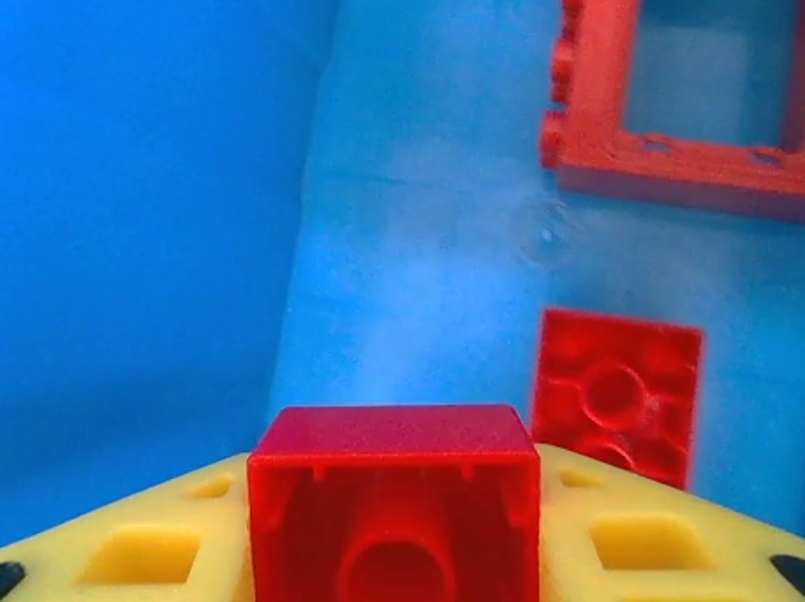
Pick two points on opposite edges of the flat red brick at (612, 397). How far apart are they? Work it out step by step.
Actual size ≈ 3.1 cm
Opposite edges: (535, 387), (694, 408)
Size in pixels = √((694 - 535)² + (408 - 387)²) = 160 px
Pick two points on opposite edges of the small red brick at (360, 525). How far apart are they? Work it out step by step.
Actual size ≈ 2.9 cm
Opposite edges: (251, 525), (538, 525)
Size in pixels = 538 - 251 = 287 px
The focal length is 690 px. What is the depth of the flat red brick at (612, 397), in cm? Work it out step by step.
Distance = focal length × actual size / size in pixels = 690 × 3.1 / 160 = 13.4 cm
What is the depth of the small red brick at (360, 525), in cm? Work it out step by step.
Distance = focal length × actual size / size in pixels = 690 × 2.9 / 287 = 7.0 cm
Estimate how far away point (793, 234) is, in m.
0.15
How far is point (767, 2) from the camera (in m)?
0.16
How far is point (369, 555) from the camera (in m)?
0.07
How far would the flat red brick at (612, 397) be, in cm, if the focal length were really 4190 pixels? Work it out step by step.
Distance = focal length × actual size / size in pixels = 4190 × 3.1 / 160 = 81.2 cm
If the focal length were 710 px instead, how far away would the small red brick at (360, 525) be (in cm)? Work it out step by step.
Distance = focal length × actual size / size in pixels = 710 × 2.9 / 287 = 7.2 cm
